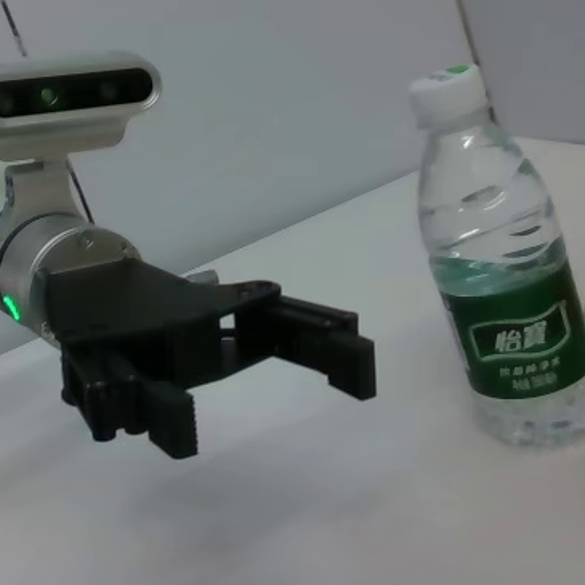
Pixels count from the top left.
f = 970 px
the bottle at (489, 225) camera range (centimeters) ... 43.2
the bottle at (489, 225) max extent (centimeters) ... 17.9
